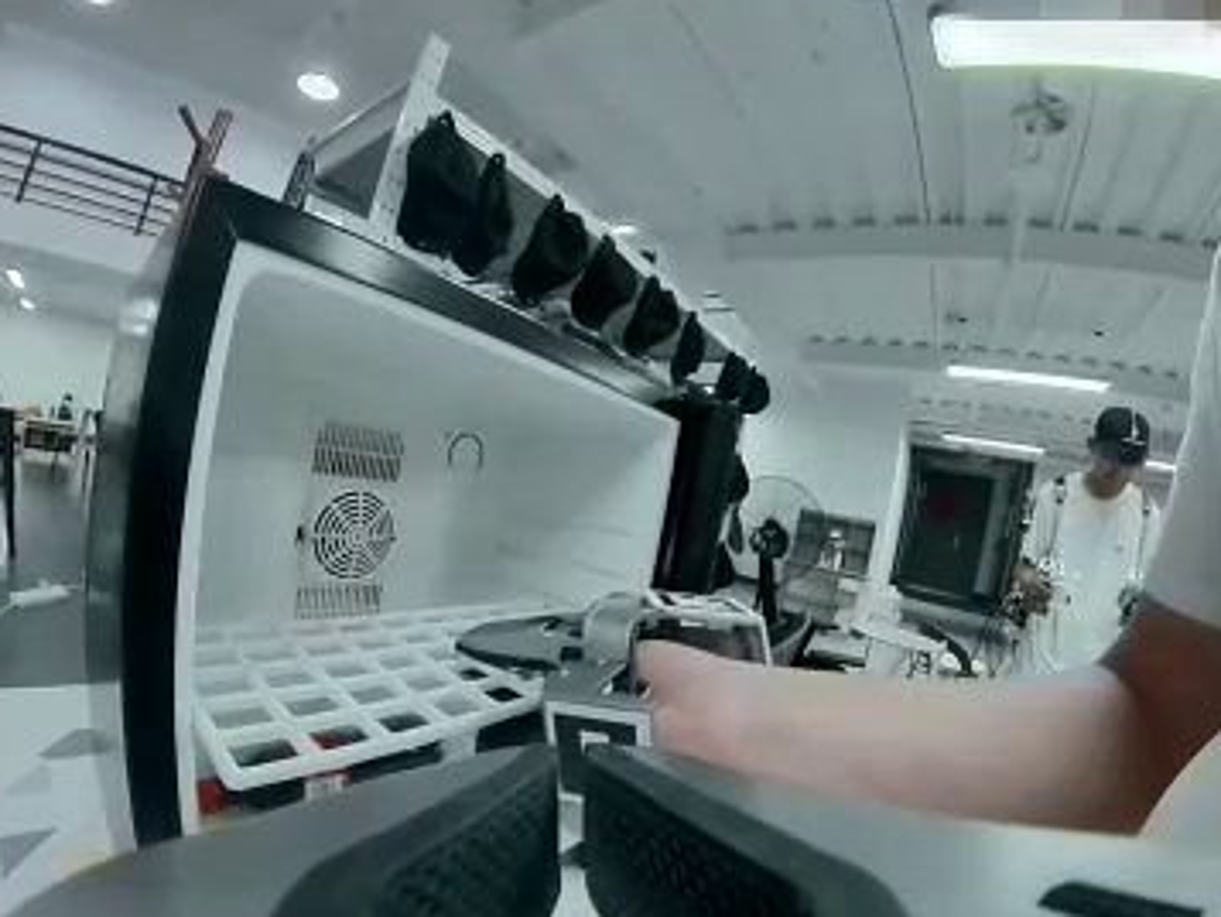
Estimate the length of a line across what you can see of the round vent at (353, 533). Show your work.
Real size: about 8.0 cm
Edges: (320, 567), (383, 504)
Size in the image = sqrt((383 - 320)^2 + (567 - 504)^2) = 89 px
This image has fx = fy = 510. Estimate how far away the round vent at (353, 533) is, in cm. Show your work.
Depth = focal length * real size / size in the image = 510 * 8.0 / 89 = 45.8 cm
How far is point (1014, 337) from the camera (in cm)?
311.2
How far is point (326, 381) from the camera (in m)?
0.390
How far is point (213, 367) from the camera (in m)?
0.172
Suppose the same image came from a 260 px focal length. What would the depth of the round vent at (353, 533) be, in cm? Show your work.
Depth = focal length * real size / size in the image = 260 * 8.0 / 89 = 23.4 cm
